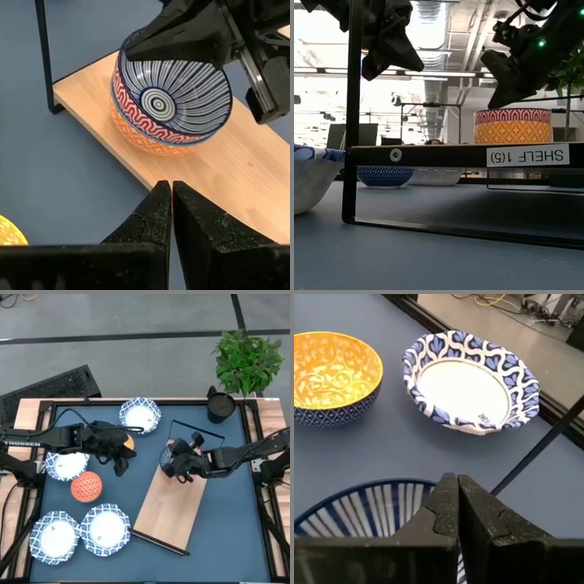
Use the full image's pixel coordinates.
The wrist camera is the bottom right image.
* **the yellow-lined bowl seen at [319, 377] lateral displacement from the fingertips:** 5.8in to the left
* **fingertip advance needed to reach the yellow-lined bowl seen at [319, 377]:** 8.9in
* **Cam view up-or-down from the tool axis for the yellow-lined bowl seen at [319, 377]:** up
